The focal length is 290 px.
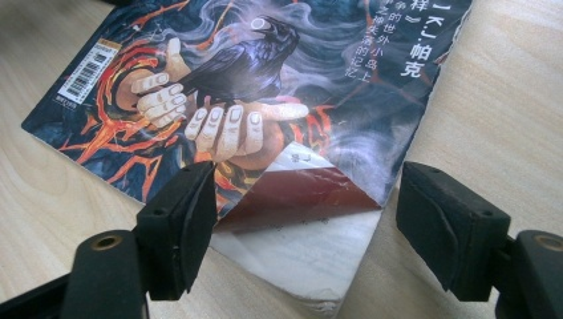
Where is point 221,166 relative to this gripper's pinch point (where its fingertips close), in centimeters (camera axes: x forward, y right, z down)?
(0.9, -3.4, -0.3)

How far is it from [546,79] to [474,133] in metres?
0.037

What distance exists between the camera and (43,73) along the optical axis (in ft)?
0.593

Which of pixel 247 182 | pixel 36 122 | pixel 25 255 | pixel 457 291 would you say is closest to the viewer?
pixel 457 291

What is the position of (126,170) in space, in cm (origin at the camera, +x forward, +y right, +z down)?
(13.2, -7.1, 0.5)

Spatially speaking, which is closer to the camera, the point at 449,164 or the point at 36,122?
the point at 449,164

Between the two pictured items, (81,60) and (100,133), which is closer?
(100,133)

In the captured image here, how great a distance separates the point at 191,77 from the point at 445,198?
0.121 meters

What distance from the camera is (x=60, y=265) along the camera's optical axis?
131 millimetres

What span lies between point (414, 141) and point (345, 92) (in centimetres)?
3.4

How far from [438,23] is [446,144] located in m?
0.054

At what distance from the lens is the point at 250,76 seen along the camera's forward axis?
5.31 inches

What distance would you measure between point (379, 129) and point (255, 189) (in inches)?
2.11

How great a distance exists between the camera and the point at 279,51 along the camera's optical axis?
13.6 centimetres

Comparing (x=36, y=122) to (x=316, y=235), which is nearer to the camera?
(x=316, y=235)

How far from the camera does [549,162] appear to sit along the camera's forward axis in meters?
0.104

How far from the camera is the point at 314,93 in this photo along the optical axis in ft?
0.409

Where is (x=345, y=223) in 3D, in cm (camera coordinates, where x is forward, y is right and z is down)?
(9.5, 2.1, 2.1)

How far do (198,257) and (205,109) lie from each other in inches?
2.96

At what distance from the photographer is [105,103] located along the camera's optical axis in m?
0.148

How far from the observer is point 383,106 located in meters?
0.116

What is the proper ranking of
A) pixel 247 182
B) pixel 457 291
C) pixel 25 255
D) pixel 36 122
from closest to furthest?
pixel 457 291, pixel 247 182, pixel 25 255, pixel 36 122

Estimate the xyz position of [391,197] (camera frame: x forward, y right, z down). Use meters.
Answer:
(0.105, 0.040, 0.014)

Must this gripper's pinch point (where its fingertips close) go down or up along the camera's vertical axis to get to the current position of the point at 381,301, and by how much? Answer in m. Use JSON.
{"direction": "down", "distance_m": 0.043}

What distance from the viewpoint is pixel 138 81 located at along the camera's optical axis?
148 millimetres

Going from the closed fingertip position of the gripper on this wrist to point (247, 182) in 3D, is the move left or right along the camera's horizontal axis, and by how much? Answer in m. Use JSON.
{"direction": "left", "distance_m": 0.022}

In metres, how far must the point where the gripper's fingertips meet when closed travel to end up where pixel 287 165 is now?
0.008
